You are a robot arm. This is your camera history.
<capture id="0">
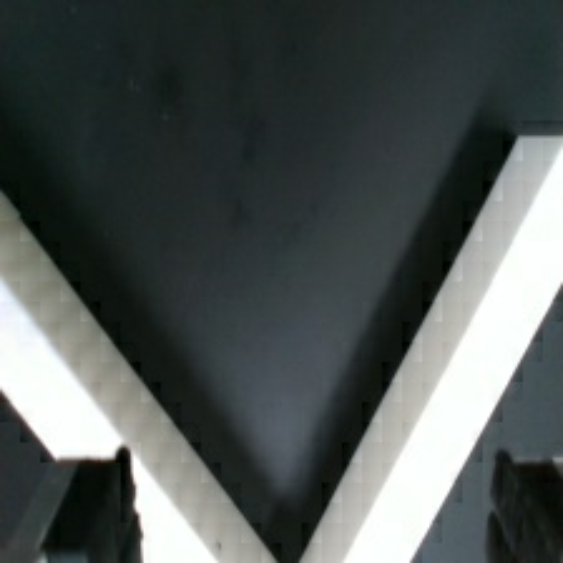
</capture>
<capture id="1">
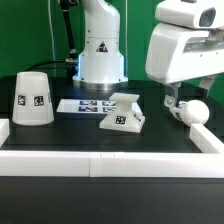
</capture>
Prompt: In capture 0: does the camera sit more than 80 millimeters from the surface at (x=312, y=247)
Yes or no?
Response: Yes.

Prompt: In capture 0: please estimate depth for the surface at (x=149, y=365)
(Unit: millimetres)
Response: 176 millimeters.

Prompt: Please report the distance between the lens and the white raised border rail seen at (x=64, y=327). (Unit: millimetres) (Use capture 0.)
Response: 154 millimeters.

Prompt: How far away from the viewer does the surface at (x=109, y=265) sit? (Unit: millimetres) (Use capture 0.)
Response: 171 millimeters.

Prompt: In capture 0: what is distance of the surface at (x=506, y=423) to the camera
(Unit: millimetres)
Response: 182 millimeters.

